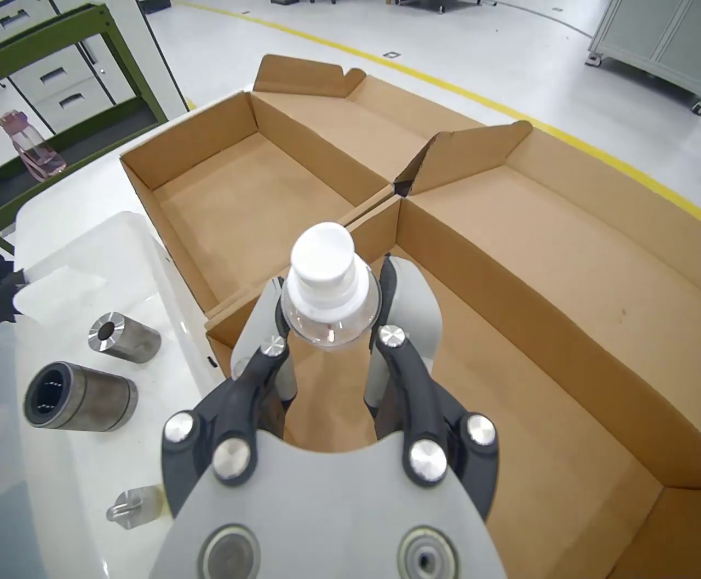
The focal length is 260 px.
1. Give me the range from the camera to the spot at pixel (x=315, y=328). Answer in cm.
Approx. 9.8cm.
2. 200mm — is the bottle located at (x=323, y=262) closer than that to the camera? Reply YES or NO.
YES.
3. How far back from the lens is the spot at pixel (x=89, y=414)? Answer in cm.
Approx. 20.0cm.
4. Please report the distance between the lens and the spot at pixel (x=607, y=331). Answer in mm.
Approx. 170mm.
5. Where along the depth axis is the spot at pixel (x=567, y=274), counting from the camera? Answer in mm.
Approx. 202mm.
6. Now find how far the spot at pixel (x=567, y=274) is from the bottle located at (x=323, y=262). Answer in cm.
Approx. 22.4cm.
